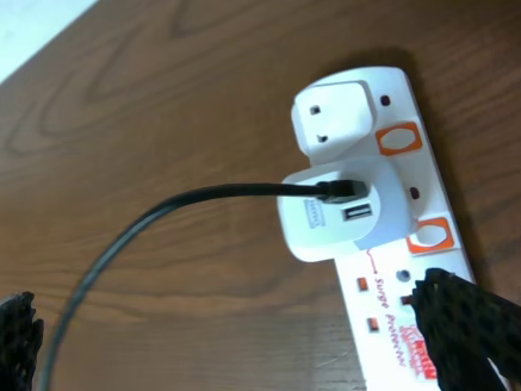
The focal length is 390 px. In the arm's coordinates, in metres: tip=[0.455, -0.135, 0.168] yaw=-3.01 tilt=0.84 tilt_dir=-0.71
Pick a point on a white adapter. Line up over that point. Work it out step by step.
White adapter: at (385, 234)
Where the gripper would land: (373, 272)
Error right in the image ≈ 0.014 m
Error up in the image ≈ 0.020 m
Image right, in the arm's axes = (cos(yaw), sin(yaw)) = (cos(-3.01), sin(-3.01)) = (-0.991, -0.131)
Image up, in the arm's axes = (-sin(yaw), cos(yaw)) = (0.131, -0.991)
Move = error right × image right + error up × image up = 0.014 × (-0.991, -0.131) + 0.020 × (0.131, -0.991) = (-0.011, -0.022) m
New position = tip + move = (0.455, -0.135) + (-0.011, -0.022) = (0.444, -0.157) m
Length of the move = √((-0.011)² + (-0.022)²) = 0.025 m
Lined up before moving (within 0.02 m)? 0.025 ≥ 0.02, so no
